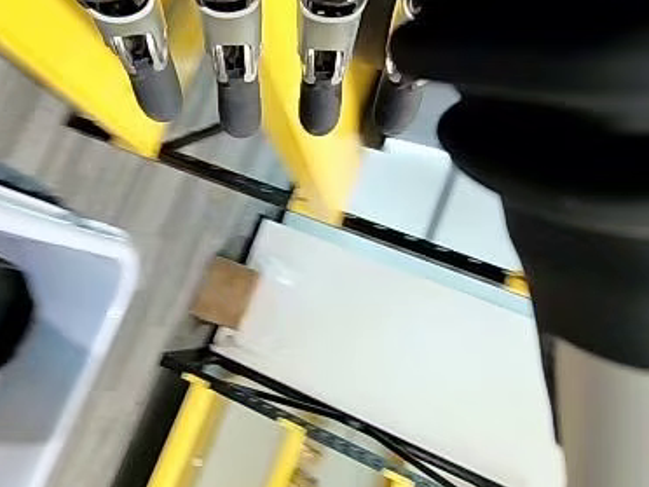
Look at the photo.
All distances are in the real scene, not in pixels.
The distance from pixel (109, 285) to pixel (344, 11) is 40 cm.
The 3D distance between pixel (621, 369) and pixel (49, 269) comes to 48 cm.
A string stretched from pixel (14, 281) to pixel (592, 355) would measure 45 cm.
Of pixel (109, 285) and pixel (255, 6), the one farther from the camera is pixel (109, 285).
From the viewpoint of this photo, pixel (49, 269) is 46 cm away.
